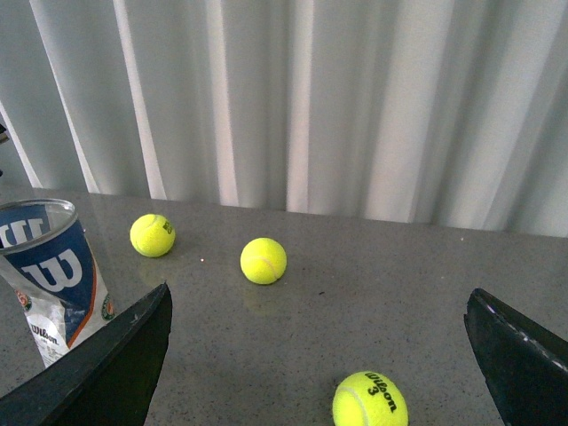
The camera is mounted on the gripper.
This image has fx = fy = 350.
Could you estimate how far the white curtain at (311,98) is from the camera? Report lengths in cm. approximately 58.8cm
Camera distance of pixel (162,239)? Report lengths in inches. approximately 22.1in
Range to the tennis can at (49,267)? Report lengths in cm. approximately 26.4cm
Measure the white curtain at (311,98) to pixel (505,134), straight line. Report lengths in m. approximately 0.329m
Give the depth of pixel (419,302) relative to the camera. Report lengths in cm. approximately 50.2cm
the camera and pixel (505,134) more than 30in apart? no
